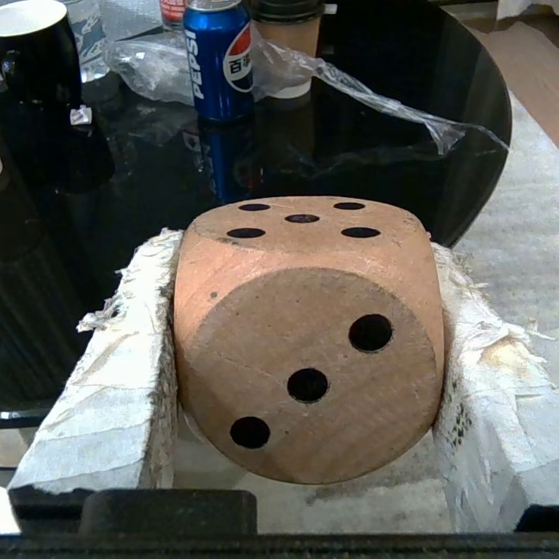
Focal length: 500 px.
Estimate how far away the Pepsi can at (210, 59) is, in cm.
50.0
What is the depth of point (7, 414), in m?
0.327
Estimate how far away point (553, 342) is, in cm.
84.3
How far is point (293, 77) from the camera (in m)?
0.540
